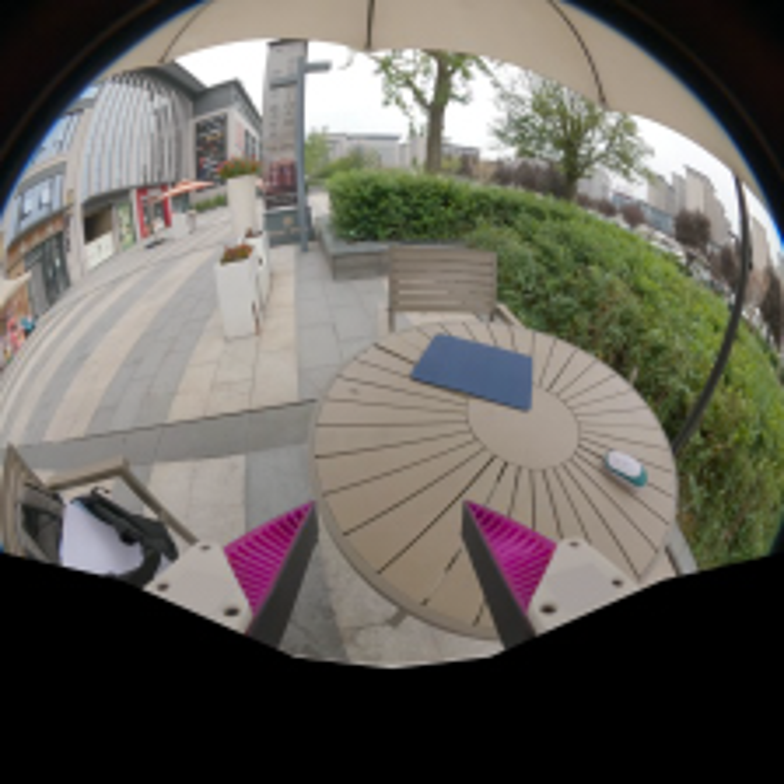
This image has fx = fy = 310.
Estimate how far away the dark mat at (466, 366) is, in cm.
71.5
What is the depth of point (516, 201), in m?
3.131
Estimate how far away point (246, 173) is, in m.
3.473
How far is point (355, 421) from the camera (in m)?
0.538
